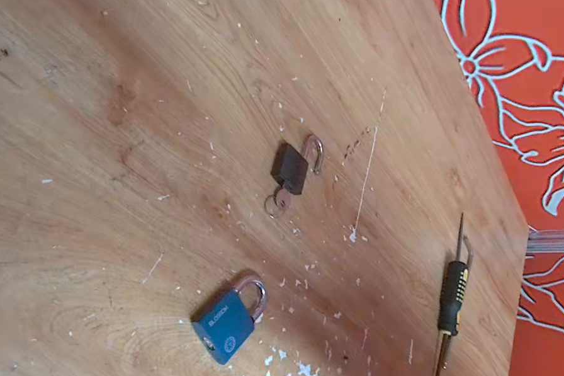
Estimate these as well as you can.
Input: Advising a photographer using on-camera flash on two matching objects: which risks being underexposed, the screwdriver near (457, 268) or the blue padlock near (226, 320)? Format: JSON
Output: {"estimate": "the screwdriver"}
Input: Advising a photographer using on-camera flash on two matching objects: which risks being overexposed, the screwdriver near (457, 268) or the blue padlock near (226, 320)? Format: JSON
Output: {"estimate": "the blue padlock"}
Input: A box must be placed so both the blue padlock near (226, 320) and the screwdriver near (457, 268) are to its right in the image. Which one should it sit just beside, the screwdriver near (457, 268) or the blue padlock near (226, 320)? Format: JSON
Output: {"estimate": "the blue padlock"}
